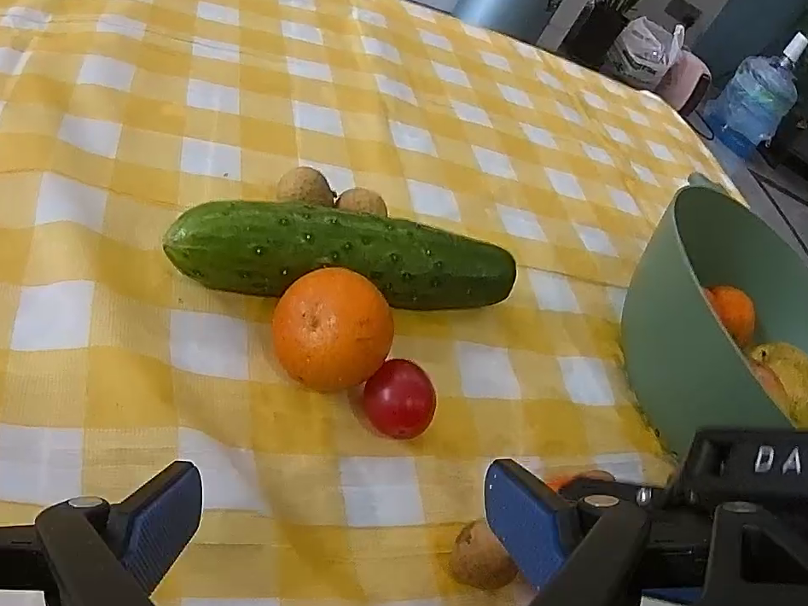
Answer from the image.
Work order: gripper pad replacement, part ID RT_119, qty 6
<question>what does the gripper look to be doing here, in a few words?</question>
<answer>Picking up or sorting produce</answer>
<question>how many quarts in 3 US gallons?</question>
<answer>There are 12 quarts in 3 US gallons.</answer>
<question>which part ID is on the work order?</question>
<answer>The part ID is RT_119.</answer>
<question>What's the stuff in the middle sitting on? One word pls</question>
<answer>Tablecloth</answer>
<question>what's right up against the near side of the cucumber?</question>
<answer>An orange</answer>
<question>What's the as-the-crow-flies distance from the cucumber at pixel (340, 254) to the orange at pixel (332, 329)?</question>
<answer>approx 1.5 in</answer>
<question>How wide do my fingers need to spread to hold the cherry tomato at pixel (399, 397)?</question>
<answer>I'd estimate 1.1 in.</answer>
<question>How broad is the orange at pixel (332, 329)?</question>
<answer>Something like 1.7 in.</answer>
